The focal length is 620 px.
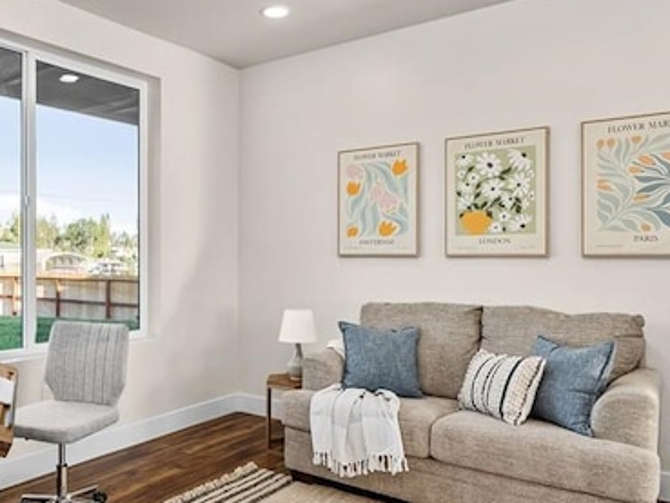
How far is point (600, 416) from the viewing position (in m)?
2.88

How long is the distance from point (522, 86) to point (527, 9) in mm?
450

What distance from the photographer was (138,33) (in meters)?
4.06

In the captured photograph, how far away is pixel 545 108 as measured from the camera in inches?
150

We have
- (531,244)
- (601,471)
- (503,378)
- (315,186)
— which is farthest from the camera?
(315,186)

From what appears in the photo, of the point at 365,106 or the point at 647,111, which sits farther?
the point at 365,106

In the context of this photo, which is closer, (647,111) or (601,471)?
(601,471)

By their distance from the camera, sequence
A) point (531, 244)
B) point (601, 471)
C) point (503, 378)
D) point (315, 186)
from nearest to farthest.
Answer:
point (601, 471)
point (503, 378)
point (531, 244)
point (315, 186)

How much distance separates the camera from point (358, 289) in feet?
14.5

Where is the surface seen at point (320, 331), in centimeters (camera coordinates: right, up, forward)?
(-12, -59, 458)

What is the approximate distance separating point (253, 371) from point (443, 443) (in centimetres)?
221

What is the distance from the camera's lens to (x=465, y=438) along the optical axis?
2.98 m

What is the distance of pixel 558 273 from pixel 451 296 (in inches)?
25.3

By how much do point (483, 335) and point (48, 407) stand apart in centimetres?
242

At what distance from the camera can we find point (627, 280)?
360cm

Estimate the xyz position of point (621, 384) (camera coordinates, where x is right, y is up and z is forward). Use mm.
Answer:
(1308, -615, 3095)

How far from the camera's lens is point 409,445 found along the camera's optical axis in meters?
3.11

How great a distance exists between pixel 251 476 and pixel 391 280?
5.22 ft

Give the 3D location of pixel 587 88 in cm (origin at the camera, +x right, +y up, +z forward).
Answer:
(139, 92, 370)

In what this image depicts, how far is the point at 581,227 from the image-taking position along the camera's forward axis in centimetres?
369

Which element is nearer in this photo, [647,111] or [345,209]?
[647,111]

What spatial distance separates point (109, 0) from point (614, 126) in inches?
116

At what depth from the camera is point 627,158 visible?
11.7 ft
